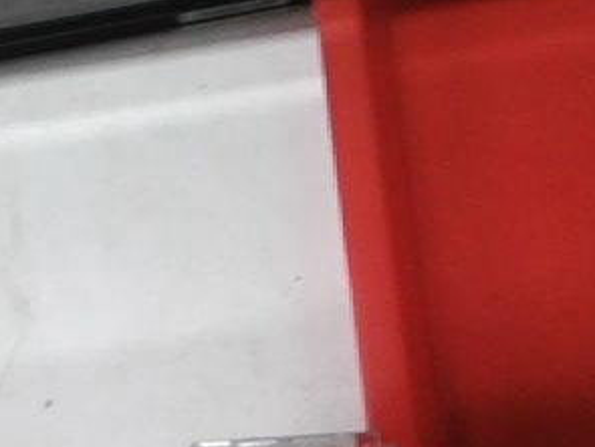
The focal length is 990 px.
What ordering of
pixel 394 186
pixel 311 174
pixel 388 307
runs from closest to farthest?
1. pixel 388 307
2. pixel 394 186
3. pixel 311 174

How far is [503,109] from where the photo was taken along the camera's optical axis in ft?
1.076

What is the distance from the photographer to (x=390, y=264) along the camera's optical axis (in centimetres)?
28.7

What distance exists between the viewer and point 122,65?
1.121 ft

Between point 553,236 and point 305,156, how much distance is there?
0.083m

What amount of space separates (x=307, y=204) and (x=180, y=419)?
0.081 metres

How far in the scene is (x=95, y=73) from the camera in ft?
1.121

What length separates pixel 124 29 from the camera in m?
0.342

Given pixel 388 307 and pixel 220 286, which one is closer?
pixel 388 307

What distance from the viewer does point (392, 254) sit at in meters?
0.288

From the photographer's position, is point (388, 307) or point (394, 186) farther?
point (394, 186)

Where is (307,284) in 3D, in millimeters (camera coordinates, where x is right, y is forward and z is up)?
(3, 318, -20)

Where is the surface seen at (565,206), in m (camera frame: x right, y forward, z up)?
(0.084, 0.319, 0.005)

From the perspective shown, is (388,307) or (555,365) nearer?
(388,307)

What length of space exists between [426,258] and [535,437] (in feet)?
0.209

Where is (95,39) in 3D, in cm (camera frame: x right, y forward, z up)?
(-6.9, 34.4, 6.3)

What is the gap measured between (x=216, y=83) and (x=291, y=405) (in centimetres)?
11.1

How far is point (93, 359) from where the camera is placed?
317mm

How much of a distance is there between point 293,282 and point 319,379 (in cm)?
3.2

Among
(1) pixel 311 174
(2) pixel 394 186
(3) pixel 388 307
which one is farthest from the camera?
(1) pixel 311 174

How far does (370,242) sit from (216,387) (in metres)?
0.070

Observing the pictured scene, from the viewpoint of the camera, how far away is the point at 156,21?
34.2 cm

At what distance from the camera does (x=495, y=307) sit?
0.311m
